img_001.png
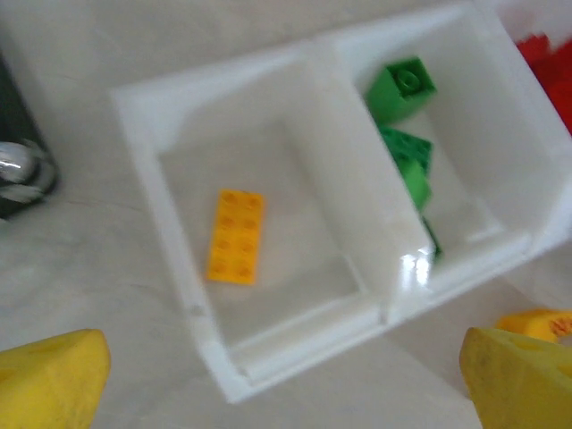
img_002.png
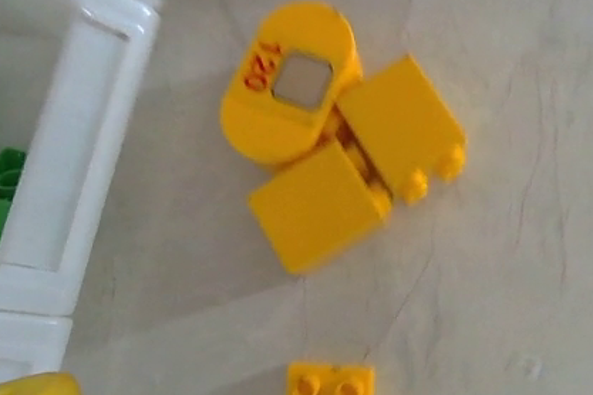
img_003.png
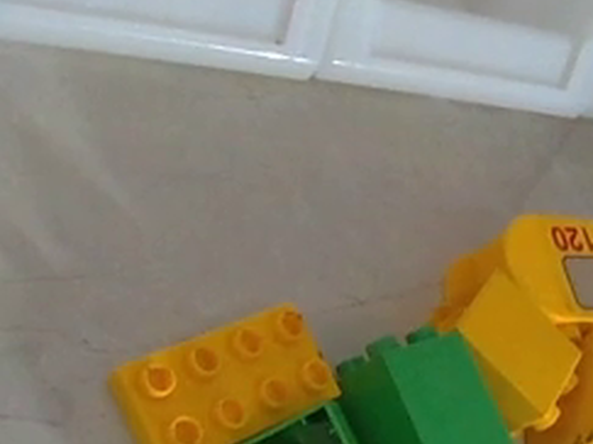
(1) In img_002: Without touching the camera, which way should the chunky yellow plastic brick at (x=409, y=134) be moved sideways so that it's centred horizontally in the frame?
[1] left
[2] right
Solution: 1
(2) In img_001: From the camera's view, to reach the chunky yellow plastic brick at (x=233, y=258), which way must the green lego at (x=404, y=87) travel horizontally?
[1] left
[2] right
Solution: 1
